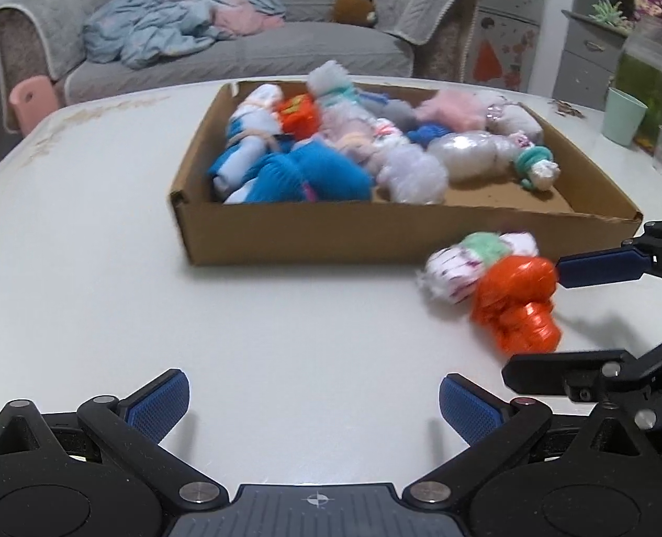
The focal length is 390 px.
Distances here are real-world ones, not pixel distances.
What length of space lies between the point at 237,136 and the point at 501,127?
0.235 m

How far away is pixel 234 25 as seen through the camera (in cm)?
113.6

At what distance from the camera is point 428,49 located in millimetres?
1133

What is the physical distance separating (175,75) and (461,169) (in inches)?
40.29

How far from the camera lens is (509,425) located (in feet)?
0.288

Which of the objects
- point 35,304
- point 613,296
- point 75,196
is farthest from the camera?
point 75,196

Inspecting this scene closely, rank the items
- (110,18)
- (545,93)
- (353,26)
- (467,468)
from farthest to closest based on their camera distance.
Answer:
(545,93) > (353,26) > (110,18) > (467,468)

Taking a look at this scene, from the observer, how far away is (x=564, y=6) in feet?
3.691

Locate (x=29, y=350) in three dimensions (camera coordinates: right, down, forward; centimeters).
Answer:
(-17.0, 4.3, 17.2)

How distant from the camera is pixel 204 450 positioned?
0.479 feet

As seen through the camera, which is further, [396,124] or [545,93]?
[545,93]

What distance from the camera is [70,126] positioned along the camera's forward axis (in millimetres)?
411

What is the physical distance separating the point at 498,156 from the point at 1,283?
0.385 metres

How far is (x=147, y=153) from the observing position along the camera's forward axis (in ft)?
1.119

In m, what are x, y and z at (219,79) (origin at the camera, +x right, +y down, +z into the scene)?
(-0.322, -0.561, 1.040)

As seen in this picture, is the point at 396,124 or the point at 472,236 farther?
the point at 396,124

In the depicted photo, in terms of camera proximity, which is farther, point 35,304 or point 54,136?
point 54,136

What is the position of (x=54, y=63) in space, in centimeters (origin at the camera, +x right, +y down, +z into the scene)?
(-83.0, -64.7, 86.6)

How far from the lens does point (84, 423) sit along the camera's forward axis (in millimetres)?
79

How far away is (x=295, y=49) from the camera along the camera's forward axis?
1.071 metres

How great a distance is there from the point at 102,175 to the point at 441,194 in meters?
0.286

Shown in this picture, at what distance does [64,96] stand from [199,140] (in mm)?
1076

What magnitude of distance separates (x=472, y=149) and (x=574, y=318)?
5.71 inches
